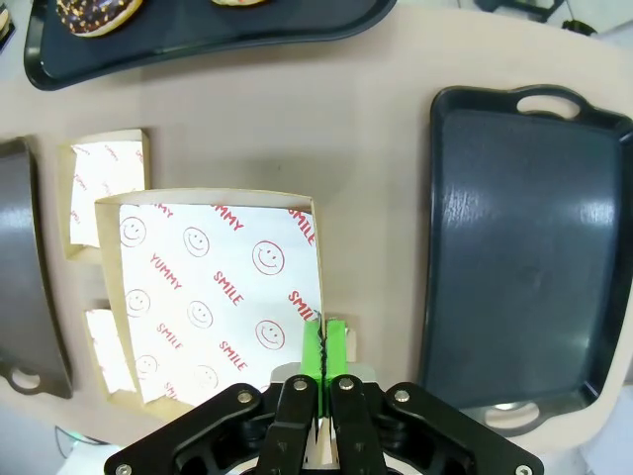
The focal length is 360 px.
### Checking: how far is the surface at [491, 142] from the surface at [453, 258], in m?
about 0.128 m

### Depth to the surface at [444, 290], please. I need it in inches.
about 14.4 in

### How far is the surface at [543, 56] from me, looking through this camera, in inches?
about 12.0 in

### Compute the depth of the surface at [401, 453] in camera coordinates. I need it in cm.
about 9.1 cm

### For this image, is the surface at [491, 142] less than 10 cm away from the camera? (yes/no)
no

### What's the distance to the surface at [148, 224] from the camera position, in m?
about 0.162 m

